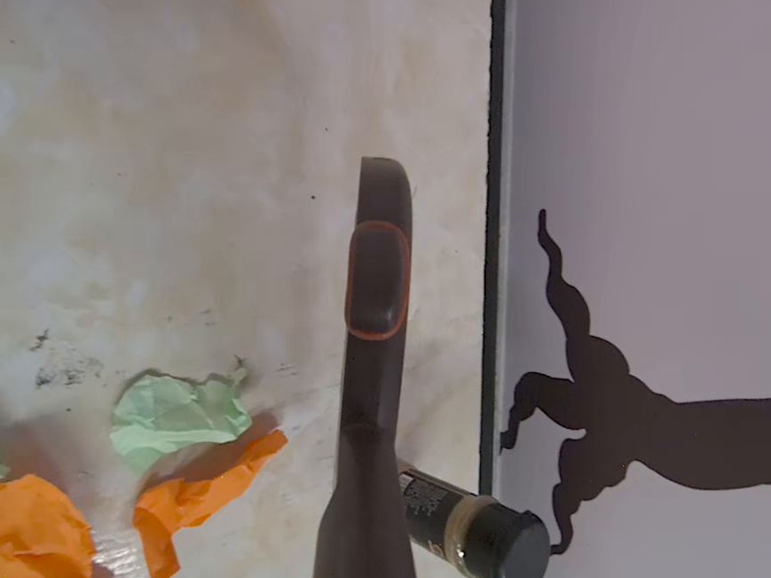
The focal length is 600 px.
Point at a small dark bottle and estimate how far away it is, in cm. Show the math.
Location: (478, 538)
Endpoints: (455, 567), (483, 496)
Apparent size = √((483 − 455)² + (567 − 496)²) = 76 px
Real size ≈ 3.7 cm
Depth = focal length × real size / apparent size = 600 × 3.7 / 76 = 29.2 cm
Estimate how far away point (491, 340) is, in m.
0.467
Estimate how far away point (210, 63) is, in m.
0.273
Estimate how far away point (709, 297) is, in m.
0.362
